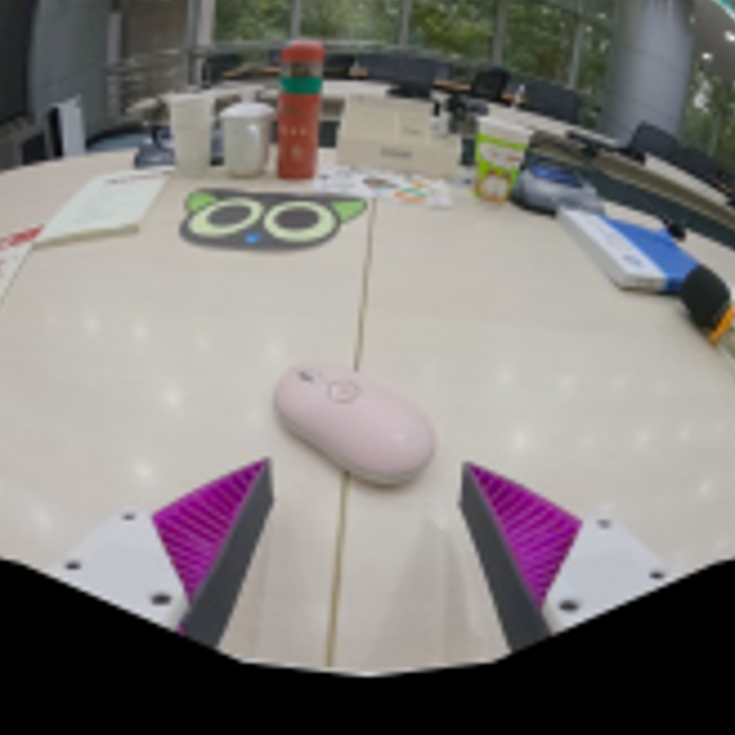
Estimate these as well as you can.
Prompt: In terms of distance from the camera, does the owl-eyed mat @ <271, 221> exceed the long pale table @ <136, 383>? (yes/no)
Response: Yes

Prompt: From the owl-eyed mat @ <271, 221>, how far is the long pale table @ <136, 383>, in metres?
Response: ~0.270 metres

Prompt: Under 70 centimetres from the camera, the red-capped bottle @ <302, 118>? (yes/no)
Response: Yes

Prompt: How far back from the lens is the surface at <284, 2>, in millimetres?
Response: ~3039 millimetres

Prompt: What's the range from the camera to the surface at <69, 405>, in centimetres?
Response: ~22.4 centimetres

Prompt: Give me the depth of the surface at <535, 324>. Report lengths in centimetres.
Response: ~34.8 centimetres

